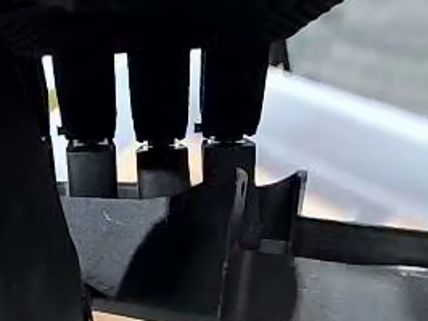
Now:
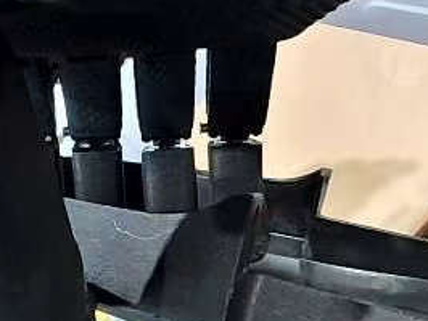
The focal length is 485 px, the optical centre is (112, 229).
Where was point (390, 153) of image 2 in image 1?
hidden
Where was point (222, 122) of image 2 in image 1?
on the gripper
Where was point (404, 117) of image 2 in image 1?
hidden
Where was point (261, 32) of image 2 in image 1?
on the gripper
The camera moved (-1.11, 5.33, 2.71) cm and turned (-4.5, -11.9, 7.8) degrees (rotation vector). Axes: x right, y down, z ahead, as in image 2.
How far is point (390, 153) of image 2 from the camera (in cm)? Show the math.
In image 1: hidden, so can't triangulate
Estimated depth ≈ 40.4 cm
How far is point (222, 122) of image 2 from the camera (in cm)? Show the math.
In image 1: it moves with the camera, so can't triangulate
Estimated depth ≈ 12.1 cm
